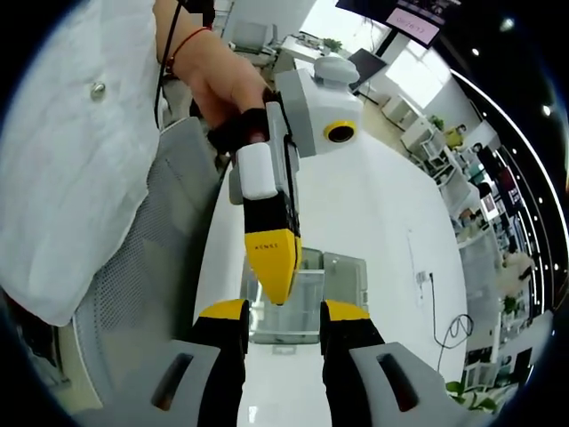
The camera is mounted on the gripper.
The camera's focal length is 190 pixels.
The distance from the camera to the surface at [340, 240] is 415mm.
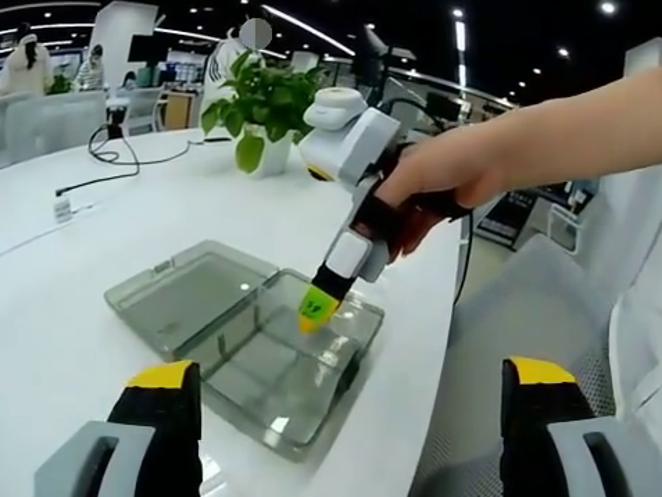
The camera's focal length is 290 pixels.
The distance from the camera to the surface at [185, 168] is 676mm.
